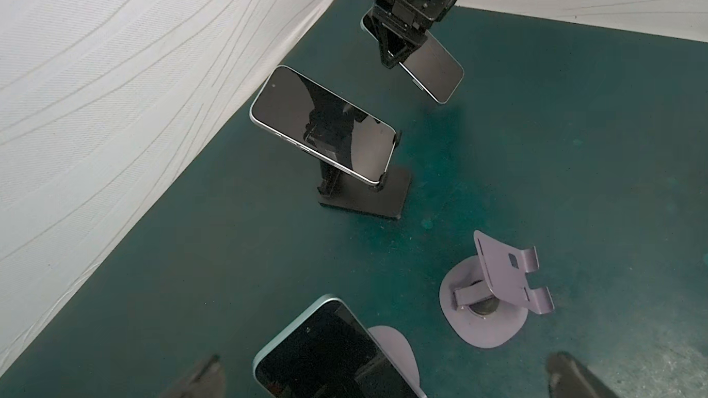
For an observer way out past the propped phone located at <324, 367> and the silver phone located at <296, 109>, facing the camera, which would be the foreground object, the propped phone located at <324, 367> or the silver phone located at <296, 109>?

the silver phone

Would a camera move just long enough to touch the propped phone located at <324, 367> be too short to touch the silver phone located at <296, 109>?

yes

From the camera's perspective, should a hand pushing the silver phone located at <296, 109> sideways toward the gripper start on its right or left side?

left

